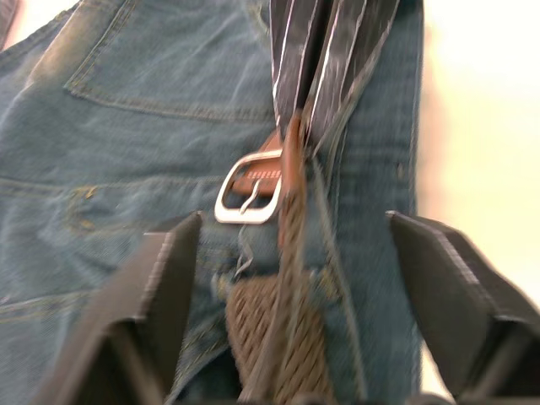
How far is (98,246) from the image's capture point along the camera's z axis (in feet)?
0.651

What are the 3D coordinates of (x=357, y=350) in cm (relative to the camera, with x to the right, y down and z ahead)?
(3.5, 6.0, 13.2)

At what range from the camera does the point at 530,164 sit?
153mm

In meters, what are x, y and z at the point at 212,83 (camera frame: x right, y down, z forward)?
(-0.043, -0.089, 0.251)

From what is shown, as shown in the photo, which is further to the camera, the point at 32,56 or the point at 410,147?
the point at 32,56

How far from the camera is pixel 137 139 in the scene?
0.784 feet

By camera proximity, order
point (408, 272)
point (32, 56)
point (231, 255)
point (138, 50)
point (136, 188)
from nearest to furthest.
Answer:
point (408, 272), point (231, 255), point (136, 188), point (138, 50), point (32, 56)

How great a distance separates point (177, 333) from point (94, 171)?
0.195 meters

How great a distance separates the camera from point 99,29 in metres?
0.303

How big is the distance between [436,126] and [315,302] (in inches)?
4.60

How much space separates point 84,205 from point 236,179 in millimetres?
110

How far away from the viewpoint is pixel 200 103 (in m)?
0.243

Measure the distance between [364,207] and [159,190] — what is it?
12.4cm

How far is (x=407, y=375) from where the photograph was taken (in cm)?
12.7

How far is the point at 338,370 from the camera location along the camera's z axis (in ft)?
0.419

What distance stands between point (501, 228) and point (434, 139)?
5.6 cm

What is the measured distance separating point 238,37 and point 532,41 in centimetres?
20.0

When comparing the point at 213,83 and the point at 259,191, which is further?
the point at 213,83

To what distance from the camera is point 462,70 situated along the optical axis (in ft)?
0.632

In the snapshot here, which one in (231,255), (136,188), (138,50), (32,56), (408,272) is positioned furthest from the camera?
(32,56)

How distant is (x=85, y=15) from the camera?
310 mm

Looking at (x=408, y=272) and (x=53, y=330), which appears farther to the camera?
(x=53, y=330)

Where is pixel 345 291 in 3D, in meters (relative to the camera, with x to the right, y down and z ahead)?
(0.033, 0.038, 0.142)
